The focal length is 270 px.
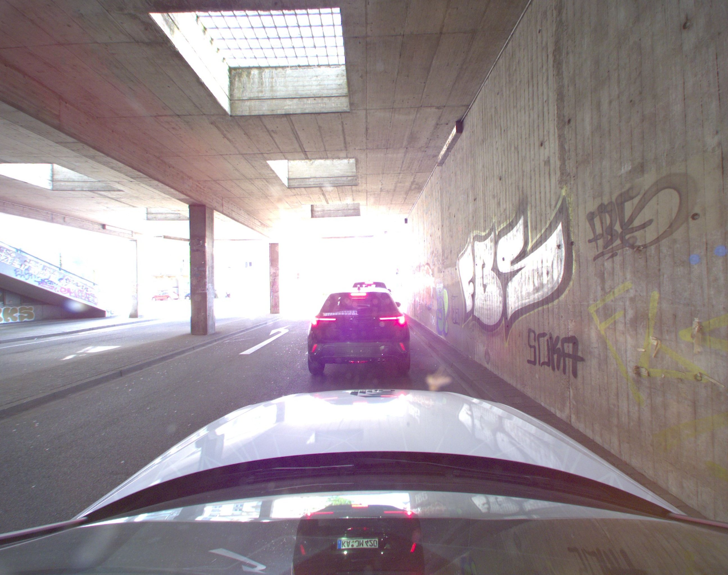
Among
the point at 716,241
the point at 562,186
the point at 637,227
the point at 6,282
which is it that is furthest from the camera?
the point at 6,282

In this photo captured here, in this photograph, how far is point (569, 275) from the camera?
2.75 m

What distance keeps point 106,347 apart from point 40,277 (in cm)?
955

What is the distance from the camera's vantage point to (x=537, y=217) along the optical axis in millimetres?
3260

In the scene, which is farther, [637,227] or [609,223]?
[609,223]

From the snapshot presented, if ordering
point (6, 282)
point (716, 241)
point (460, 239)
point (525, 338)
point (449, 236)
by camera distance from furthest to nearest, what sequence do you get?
point (6, 282) > point (449, 236) > point (460, 239) > point (525, 338) > point (716, 241)

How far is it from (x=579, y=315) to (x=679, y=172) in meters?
1.33

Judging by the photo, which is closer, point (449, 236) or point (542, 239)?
point (542, 239)

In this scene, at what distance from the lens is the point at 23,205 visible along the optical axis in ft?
34.2

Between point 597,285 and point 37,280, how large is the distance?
64.8 ft

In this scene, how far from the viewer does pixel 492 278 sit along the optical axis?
4.47 meters

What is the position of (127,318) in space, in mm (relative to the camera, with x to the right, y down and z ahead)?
(-13703, 1820, 15466)

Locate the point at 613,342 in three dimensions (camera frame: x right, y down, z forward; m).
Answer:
(2.06, 0.47, 2.29)

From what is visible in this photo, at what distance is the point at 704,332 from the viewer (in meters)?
1.67

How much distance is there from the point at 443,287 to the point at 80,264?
21.0m

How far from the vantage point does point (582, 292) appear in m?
2.60

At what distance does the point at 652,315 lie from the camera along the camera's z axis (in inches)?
77.4

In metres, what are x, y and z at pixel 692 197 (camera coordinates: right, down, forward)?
(2.04, -0.55, 1.72)

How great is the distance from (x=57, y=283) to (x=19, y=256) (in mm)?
1829

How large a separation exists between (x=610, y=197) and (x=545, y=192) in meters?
0.89

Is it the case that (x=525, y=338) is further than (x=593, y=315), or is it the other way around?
(x=525, y=338)

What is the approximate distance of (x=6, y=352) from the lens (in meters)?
7.25

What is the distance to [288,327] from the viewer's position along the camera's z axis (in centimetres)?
1051
